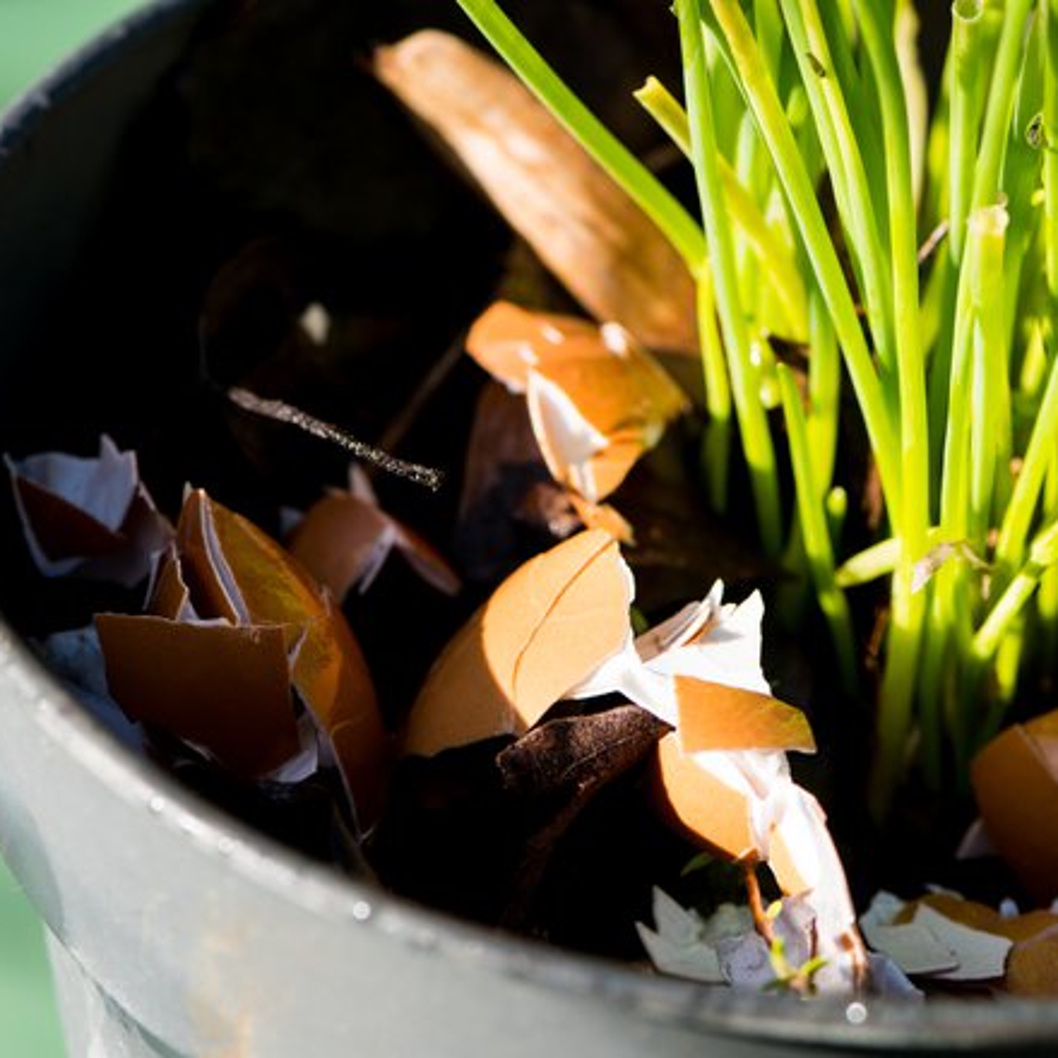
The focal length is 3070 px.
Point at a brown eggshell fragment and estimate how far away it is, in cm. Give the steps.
Location: (301, 604)
Edge pixels: (191, 494), (383, 794)
Size in pixels = √((383 − 191)² + (794 − 494)²) = 356 px
True size ≈ 4.4 cm
Distance from the camera = focal length × true size / size in pixels = 3070 × 4.4 / 356 = 37.9 cm
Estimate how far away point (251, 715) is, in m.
0.364
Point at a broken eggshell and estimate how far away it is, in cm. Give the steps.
Location: (244, 688)
Edge pixels: (159, 571), (383, 794)
Size in pixels = √((383 − 159)² + (794 − 571)²) = 316 px
True size ≈ 3.8 cm
Distance from the camera = focal length × true size / size in pixels = 3070 × 3.8 / 316 = 36.9 cm
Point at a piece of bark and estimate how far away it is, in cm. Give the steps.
Location: (547, 186)
Edge pixels: (402, 39), (698, 347)
Size in pixels = √((698 − 402)² + (347 − 39)²) = 427 px
True size ≈ 6.0 cm
Distance from the camera = focal length × true size / size in pixels = 3070 × 6.0 / 427 = 43.1 cm
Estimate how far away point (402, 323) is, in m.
0.453
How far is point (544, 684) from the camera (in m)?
0.364
